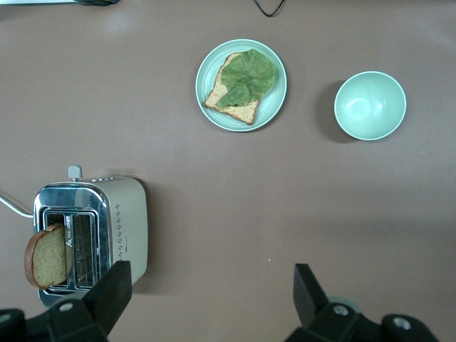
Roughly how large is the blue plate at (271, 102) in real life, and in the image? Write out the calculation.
True size ~ 20.1 cm
Edges: (241, 39), (241, 131)
Size in the image = 131 - 39 = 92 px
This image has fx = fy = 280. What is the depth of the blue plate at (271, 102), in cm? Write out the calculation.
Depth = focal length * true size / size in the image = 280 * 20.1 / 92 = 61.2 cm
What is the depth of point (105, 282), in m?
0.125
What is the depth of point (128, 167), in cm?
66.7
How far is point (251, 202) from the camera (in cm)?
63.3
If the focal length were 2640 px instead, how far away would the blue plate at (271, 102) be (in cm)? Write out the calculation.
Depth = focal length * true size / size in the image = 2640 * 20.1 / 92 = 576.8 cm
